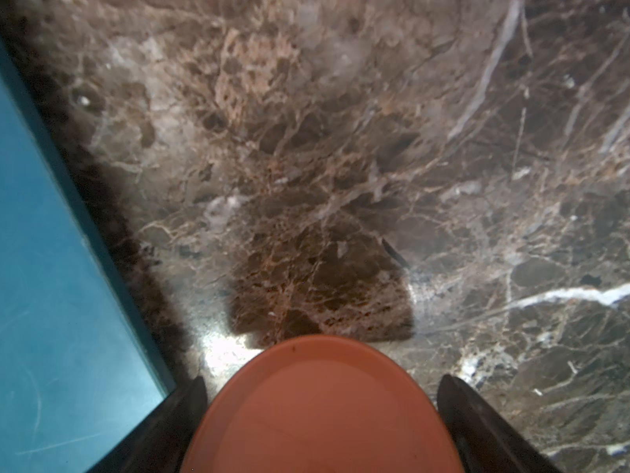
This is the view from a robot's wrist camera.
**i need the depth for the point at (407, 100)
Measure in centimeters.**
9.0 centimeters

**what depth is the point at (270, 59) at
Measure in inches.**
3.4 inches

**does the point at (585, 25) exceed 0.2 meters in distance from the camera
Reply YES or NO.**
NO

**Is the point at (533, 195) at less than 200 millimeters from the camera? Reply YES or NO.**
YES

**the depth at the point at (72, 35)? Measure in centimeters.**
8.4 centimeters

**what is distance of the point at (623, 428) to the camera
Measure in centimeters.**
12.7 centimeters

